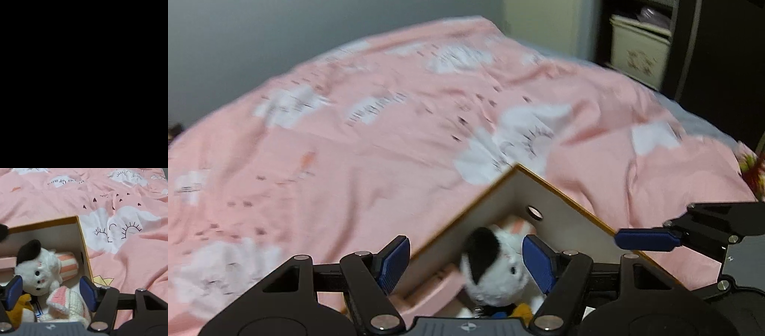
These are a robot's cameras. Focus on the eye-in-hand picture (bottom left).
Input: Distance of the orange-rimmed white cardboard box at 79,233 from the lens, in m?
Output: I'd estimate 0.246 m.
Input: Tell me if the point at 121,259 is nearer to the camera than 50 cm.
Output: Yes.
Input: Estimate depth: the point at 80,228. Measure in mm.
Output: I'd say 239 mm.
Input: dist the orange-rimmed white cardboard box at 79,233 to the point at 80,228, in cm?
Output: roughly 0.9 cm
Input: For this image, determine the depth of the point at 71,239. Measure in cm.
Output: 29.6 cm, roughly.
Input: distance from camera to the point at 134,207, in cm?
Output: Roughly 43.5 cm.
